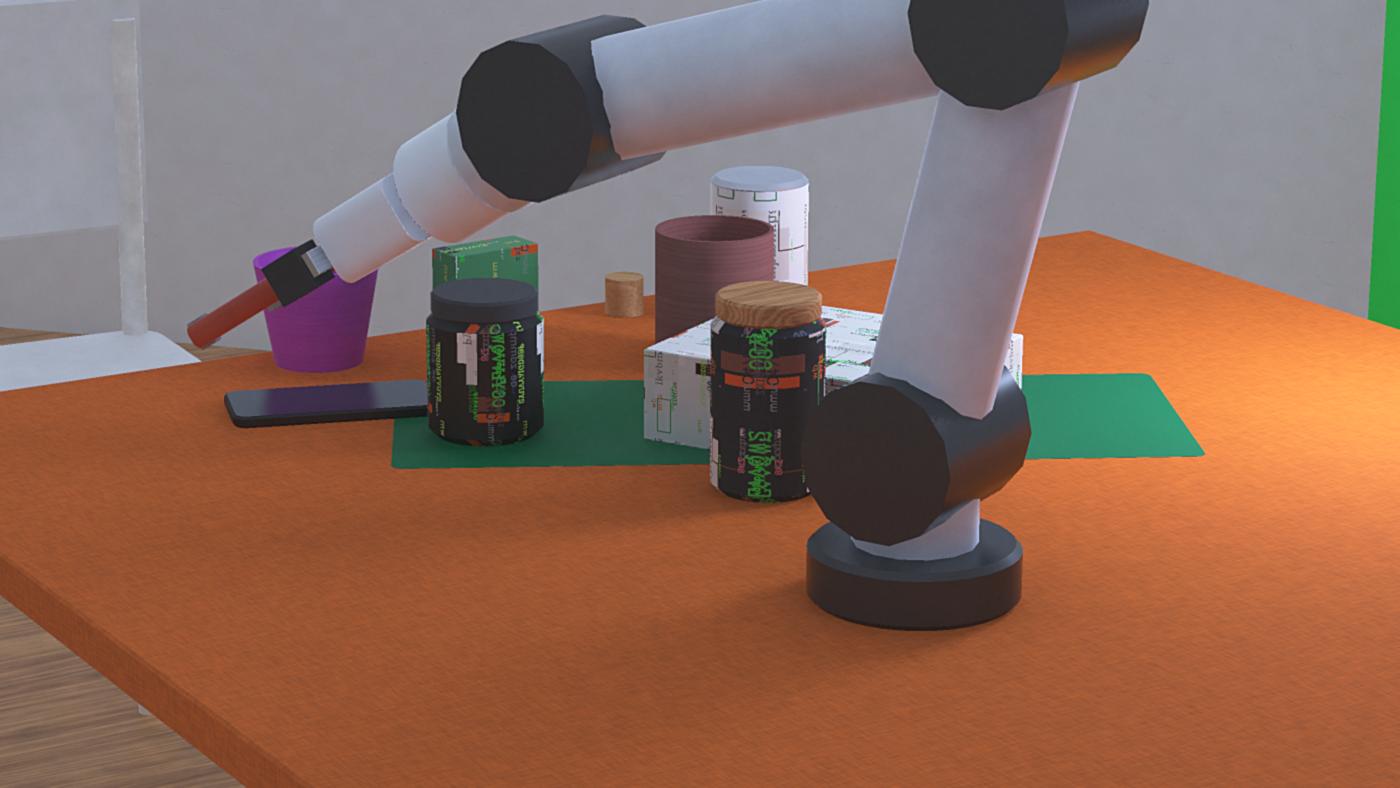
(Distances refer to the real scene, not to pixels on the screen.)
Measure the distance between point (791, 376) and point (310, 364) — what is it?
0.459 m

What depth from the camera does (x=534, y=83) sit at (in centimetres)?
203.2

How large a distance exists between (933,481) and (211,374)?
728 mm

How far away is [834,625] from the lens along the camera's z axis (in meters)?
2.000

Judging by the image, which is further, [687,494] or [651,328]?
[651,328]

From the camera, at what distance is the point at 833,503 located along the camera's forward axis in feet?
6.561

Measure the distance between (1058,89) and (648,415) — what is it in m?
0.527

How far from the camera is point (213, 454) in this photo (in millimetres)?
2316

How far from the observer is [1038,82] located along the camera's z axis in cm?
186.9

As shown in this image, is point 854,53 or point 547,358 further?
point 547,358

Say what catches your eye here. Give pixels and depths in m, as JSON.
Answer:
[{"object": "jar", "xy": [485, 362], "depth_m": 2.313}]

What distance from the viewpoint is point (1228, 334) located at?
103.26 inches

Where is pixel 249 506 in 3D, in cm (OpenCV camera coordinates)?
(-28.4, 7.1, 220.9)

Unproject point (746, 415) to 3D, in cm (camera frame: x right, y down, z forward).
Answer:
(2.9, 1.4, 220.1)

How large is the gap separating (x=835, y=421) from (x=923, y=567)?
3.83 inches

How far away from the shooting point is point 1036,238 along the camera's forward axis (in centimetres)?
196.1

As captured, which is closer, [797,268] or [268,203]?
[797,268]

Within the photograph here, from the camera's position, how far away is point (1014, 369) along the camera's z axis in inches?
93.36
